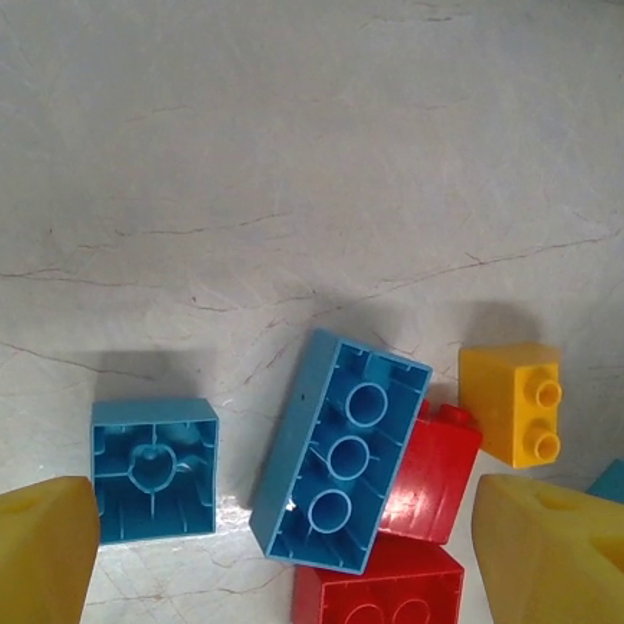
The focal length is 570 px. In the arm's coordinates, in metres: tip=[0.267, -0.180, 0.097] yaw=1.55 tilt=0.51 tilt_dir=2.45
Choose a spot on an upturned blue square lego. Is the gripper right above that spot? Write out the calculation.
Upturned blue square lego: pixel (153, 469)
Going straight down, the gripper lands at: (207, 415)
Gap right in the picture: about -0.014 m
Gap up in the picture: about -0.016 m
Picture right, in the arm's axes = (cos(yaw), sin(yaw)) = (cos(1.55), sin(1.55)) = (0.021, 1.000)
Picture up, in the arm's axes = (-sin(yaw), cos(yaw)) = (-1.000, 0.021)
Move = gap right * picture right + gap up * picture up = -0.014 * (0.021, 1.000) + (-0.016) * (-1.000, 0.021) = (0.016, -0.014) m
Target = tip + move = (0.267, -0.180) + (0.016, -0.014) = (0.283, -0.194) m
Distance to move = sqrt(0.016^2 + (-0.014)^2) = 0.021 m
Lined up (within 0.02 m)? 0.021 >= 0.02, so no
